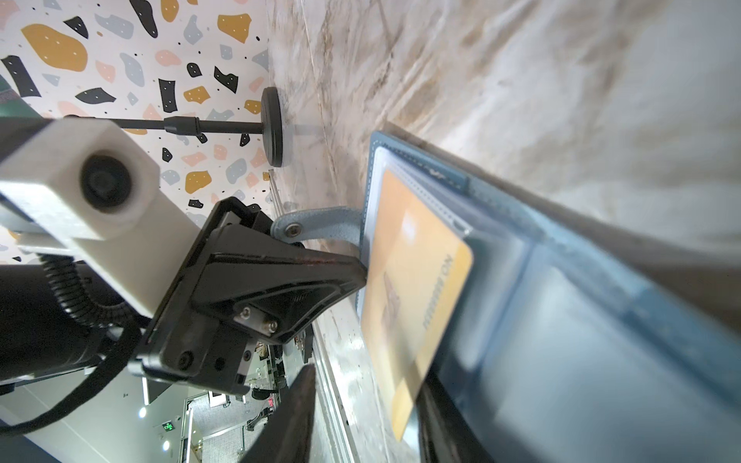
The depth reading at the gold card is 7.4 centimetres.
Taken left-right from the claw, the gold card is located 1.5 centimetres to the right.
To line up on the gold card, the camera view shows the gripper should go up.
